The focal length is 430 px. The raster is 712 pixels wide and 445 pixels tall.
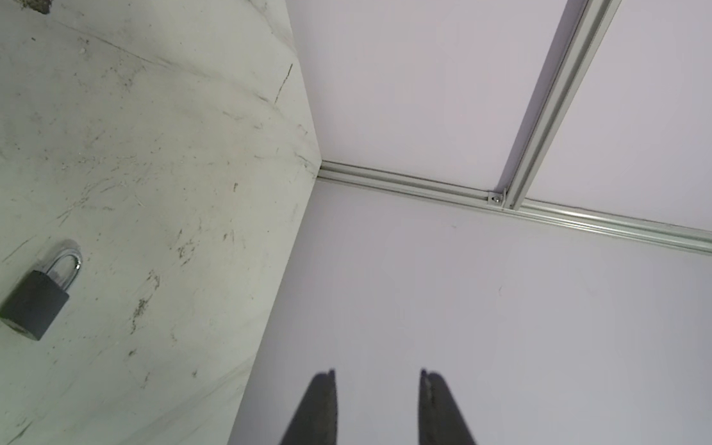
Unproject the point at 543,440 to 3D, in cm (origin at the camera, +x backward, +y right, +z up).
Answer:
(-71.0, 29.4, -31.0)

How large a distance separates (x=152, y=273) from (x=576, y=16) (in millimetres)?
525

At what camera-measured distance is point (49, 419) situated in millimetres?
333

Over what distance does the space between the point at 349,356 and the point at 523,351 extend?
0.296 metres

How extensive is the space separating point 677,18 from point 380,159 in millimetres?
524

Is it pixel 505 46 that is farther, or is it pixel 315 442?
pixel 505 46

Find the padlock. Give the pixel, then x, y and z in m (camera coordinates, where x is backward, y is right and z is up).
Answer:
[36, 301], at (-0.281, -0.189, -0.041)

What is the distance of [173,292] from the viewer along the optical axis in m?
0.446

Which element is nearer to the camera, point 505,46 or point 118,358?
point 118,358

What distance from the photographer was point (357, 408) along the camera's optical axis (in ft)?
2.466

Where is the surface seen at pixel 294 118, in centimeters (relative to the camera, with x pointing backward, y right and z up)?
(-66.4, -9.4, 15.5)

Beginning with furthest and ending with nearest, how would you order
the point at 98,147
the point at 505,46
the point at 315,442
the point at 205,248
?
the point at 505,46 → the point at 205,248 → the point at 98,147 → the point at 315,442

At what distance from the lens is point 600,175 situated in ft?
2.320

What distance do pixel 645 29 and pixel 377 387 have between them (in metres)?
0.625

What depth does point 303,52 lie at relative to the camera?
0.643 metres

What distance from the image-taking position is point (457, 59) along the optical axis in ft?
1.918

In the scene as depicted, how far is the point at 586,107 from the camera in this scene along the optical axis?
0.585m

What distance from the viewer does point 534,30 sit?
0.511m
